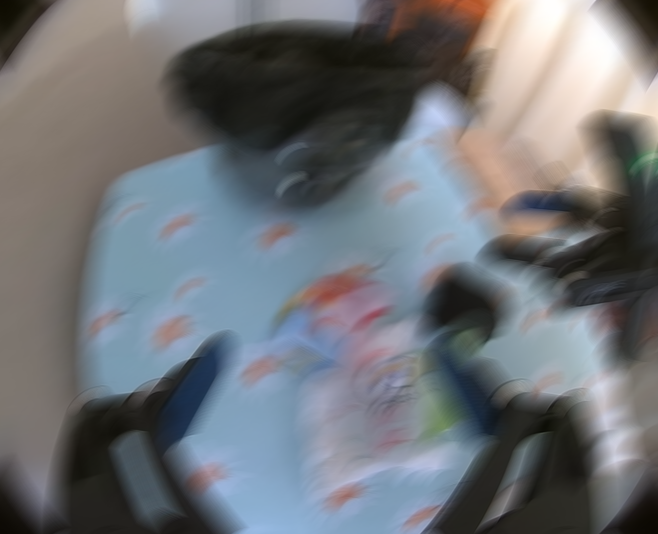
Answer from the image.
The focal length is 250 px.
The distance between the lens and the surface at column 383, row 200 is 32.4 centimeters.
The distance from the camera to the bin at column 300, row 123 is 15.5 centimeters.
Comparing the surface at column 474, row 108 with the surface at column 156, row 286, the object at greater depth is the surface at column 474, row 108.
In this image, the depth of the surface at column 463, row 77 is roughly 67.0 centimeters.
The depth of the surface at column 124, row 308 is 22.1 centimeters.
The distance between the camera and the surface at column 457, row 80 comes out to 67.9 centimeters.
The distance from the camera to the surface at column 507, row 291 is 28.4 centimeters.
